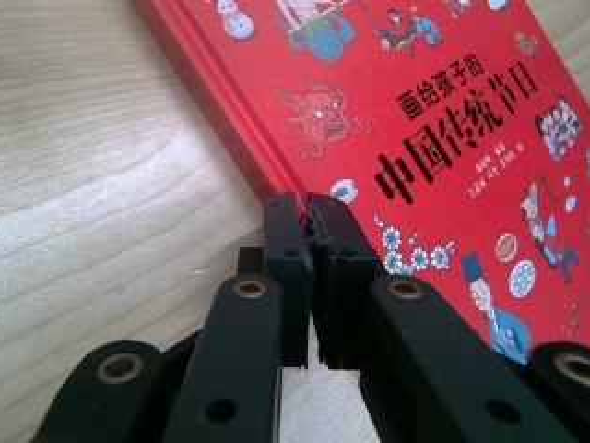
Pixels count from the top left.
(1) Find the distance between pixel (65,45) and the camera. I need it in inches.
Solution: ~3.9 in
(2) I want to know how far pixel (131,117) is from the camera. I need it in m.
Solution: ~0.105 m
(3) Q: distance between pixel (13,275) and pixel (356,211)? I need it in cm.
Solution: ~8.3 cm
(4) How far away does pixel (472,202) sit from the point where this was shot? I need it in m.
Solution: ~0.138 m
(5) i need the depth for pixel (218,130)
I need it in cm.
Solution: ~10.4 cm
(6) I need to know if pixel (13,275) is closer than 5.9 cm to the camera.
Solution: No
